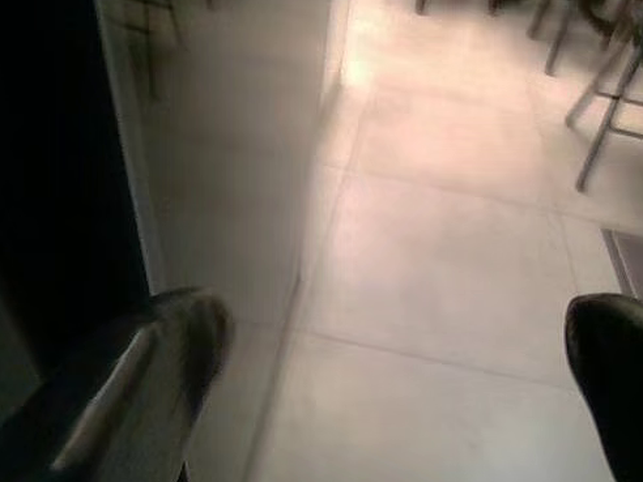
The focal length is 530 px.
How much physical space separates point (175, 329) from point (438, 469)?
861mm

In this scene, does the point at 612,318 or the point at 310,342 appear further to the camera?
the point at 310,342

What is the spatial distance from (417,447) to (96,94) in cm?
83.0

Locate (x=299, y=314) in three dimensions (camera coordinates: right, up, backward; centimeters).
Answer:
(-4.3, -14.5, -103.8)

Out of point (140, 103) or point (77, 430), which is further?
point (140, 103)

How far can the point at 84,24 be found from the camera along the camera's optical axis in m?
0.15

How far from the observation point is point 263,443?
2.772 feet

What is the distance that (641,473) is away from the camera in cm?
7.7

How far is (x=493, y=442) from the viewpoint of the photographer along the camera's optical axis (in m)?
0.87

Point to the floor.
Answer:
(448,286)

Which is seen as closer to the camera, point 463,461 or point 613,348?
point 613,348

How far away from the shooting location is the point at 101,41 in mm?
151

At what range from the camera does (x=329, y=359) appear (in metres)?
0.97

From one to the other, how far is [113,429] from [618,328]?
0.248ft

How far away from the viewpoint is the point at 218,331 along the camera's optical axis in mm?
103

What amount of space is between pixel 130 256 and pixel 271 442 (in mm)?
726

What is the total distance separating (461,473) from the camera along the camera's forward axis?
0.83 m

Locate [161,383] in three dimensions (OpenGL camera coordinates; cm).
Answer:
(-2.3, -2.1, -7.7)
